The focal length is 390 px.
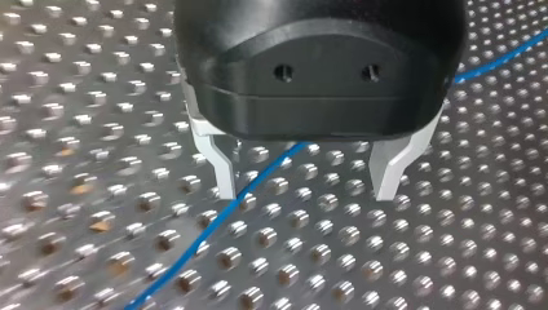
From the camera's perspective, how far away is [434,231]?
216 millimetres

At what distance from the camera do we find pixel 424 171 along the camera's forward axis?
0.24m

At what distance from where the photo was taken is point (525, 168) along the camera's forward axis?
262 mm

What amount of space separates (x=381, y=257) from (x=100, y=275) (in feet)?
0.43

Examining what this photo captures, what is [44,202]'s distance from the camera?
163mm

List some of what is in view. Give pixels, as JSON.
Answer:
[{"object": "blue cable", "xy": [190, 251]}]

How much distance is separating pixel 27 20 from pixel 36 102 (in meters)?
0.05

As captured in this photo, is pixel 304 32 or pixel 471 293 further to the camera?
pixel 471 293

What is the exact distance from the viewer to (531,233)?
237 millimetres

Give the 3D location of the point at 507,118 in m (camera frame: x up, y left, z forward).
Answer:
(0.035, -0.163, 0.281)

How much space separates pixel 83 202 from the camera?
0.550 ft

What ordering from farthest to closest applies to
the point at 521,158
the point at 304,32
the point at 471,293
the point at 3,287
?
the point at 521,158 > the point at 471,293 > the point at 3,287 > the point at 304,32

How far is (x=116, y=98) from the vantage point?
0.20 meters

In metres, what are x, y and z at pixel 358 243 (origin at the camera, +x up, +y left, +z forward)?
(-0.039, -0.040, 0.198)

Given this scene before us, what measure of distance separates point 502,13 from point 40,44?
358mm

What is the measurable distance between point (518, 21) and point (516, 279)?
0.816 ft

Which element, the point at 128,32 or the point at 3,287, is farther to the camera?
the point at 128,32

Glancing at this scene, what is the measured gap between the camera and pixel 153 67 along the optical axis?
211 mm
